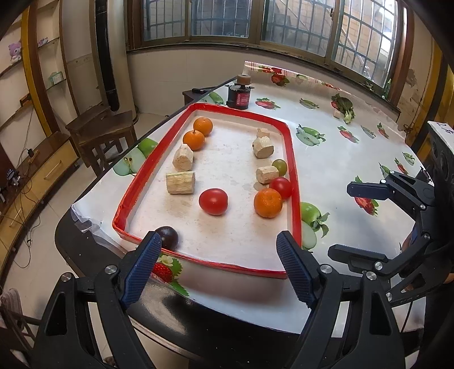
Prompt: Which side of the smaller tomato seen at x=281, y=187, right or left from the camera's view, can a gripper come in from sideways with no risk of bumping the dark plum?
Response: right

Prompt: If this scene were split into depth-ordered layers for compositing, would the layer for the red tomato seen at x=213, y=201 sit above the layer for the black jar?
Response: yes

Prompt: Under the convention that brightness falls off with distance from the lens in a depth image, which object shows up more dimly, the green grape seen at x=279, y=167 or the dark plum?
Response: the green grape

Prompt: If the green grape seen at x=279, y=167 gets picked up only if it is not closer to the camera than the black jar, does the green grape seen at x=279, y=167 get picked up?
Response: no

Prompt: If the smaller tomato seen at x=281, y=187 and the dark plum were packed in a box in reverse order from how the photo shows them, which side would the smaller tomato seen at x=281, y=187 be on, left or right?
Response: left

